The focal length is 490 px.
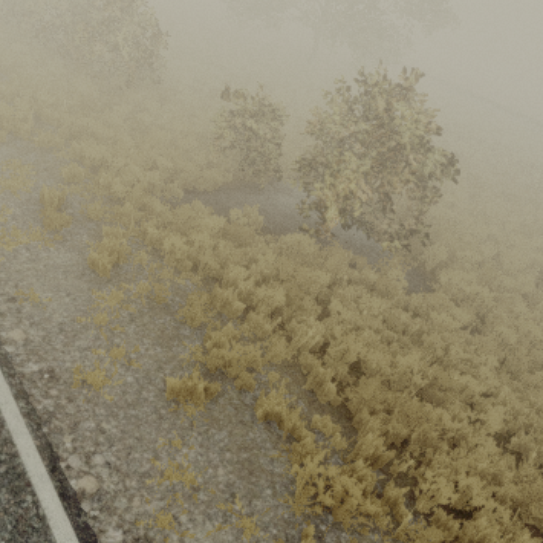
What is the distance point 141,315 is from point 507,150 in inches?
958

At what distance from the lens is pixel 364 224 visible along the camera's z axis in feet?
39.7

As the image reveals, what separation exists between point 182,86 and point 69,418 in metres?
15.8

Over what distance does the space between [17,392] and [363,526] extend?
412 cm

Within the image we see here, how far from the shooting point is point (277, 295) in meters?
8.18

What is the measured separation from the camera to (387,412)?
284 inches

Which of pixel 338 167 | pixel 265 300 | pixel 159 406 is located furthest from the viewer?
pixel 338 167

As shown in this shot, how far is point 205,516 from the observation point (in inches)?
191

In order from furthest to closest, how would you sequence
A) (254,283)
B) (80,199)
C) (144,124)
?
1. (144,124)
2. (80,199)
3. (254,283)

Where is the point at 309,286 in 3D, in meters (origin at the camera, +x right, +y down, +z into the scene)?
(0.66, 0.29, 8.83)

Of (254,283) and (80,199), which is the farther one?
(80,199)

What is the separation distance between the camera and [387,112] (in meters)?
10.6

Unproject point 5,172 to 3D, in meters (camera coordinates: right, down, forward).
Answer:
(-5.31, -1.96, 9.51)

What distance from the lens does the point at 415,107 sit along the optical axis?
34.3ft

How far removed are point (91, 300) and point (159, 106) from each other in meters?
10.2

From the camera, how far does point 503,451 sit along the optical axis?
24.4ft

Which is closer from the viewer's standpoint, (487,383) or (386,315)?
(487,383)

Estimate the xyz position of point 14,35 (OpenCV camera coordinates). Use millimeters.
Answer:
(-9312, -8460, 17528)

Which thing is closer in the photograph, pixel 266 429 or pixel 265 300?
pixel 266 429

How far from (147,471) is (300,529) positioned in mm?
1731

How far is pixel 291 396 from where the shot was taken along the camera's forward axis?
6755mm

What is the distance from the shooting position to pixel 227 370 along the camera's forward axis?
655 cm
